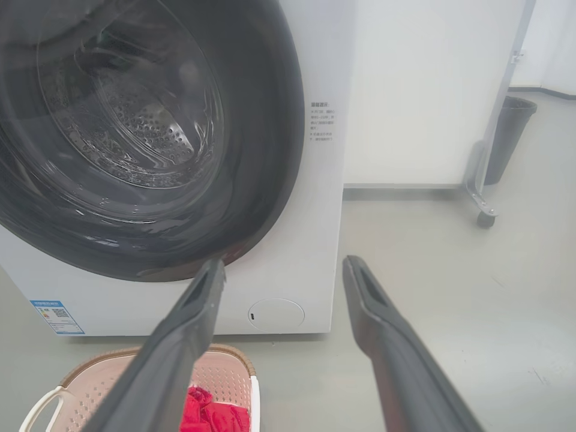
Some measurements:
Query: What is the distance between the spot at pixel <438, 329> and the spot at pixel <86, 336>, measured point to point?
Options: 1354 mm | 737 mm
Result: 737 mm
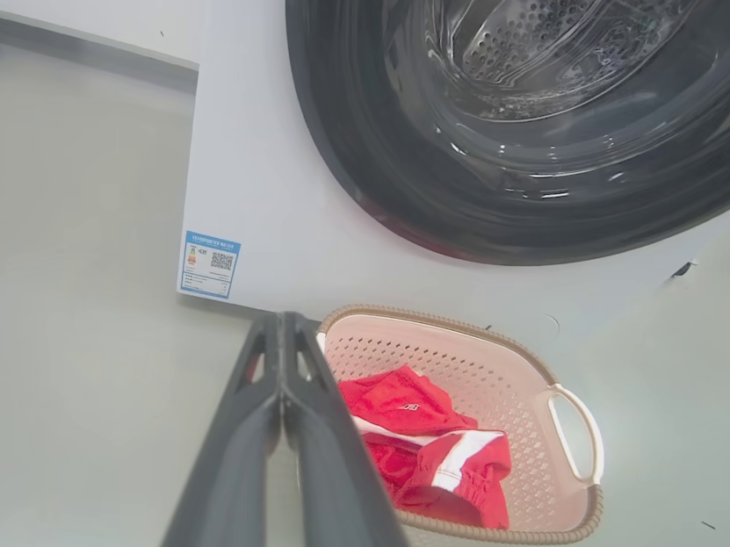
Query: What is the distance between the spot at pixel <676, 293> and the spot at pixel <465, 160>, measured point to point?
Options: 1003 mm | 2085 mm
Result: 1003 mm
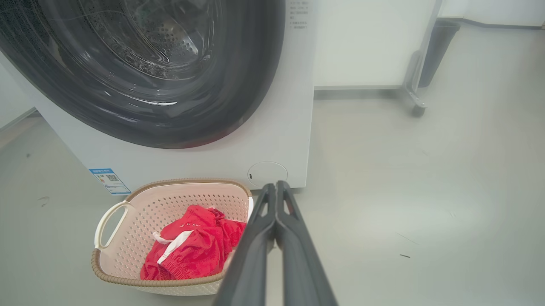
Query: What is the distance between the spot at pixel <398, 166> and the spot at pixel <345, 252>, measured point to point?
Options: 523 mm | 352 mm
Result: 352 mm
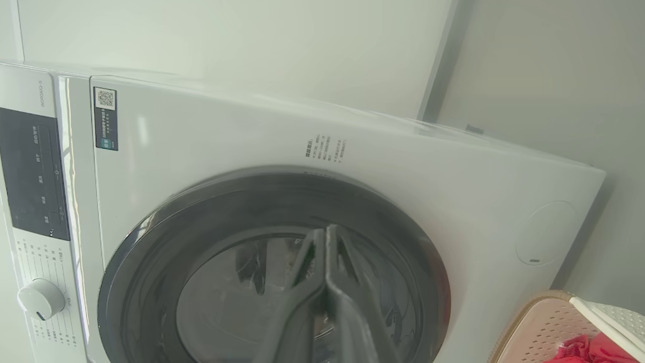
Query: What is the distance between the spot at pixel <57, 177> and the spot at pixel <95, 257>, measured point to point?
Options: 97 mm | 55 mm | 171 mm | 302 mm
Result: 97 mm
